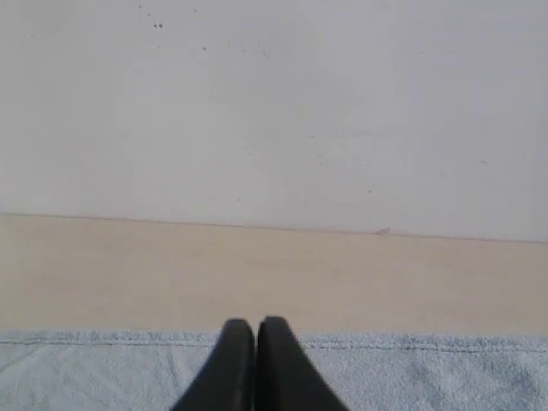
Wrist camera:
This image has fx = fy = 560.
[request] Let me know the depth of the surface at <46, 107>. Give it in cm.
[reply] Estimated at 96.3 cm.
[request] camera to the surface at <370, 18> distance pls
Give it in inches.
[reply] 26.1 in or so.
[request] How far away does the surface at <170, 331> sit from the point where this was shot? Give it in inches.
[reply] Roughly 26.3 in.
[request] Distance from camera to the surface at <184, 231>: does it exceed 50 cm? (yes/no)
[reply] yes
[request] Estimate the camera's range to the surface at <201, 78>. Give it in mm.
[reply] Roughly 803 mm from the viewpoint.
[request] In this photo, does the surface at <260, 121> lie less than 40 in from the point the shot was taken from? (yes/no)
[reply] yes
